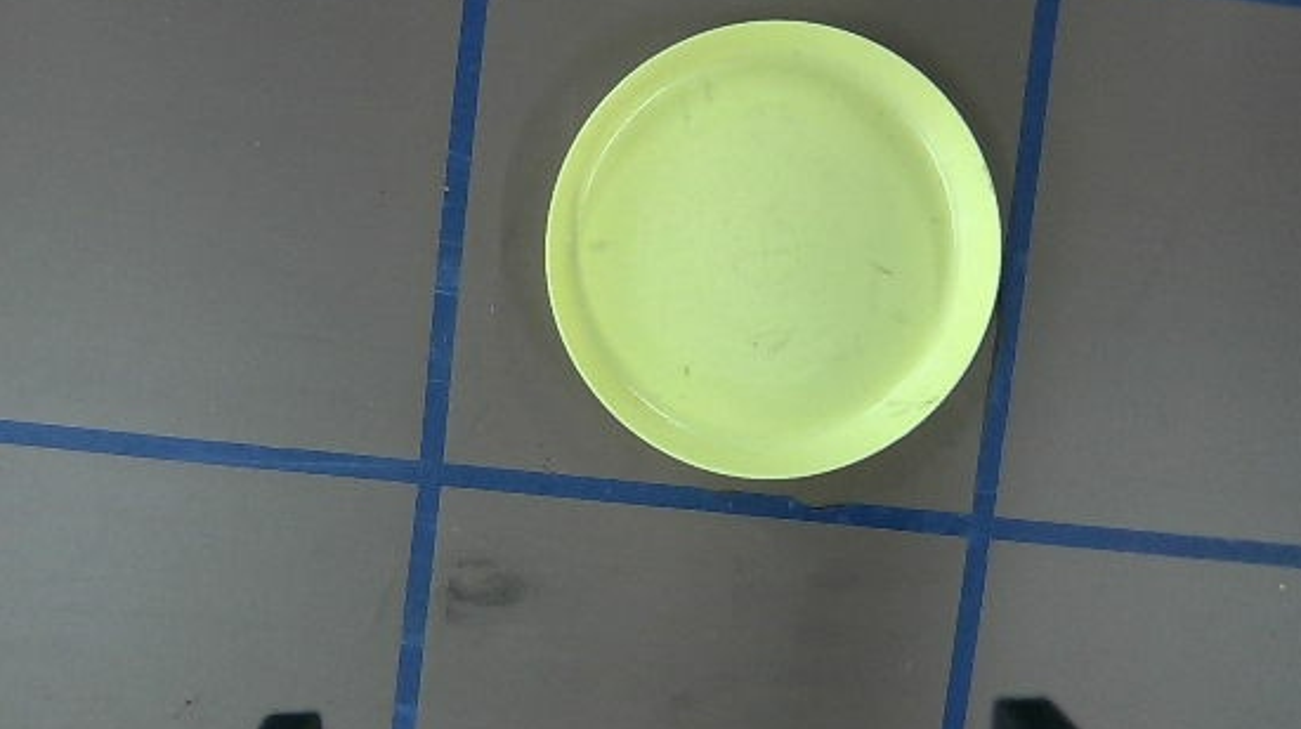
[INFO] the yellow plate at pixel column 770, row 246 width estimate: 18.7 centimetres.
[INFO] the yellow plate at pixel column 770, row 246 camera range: 45.6 centimetres.
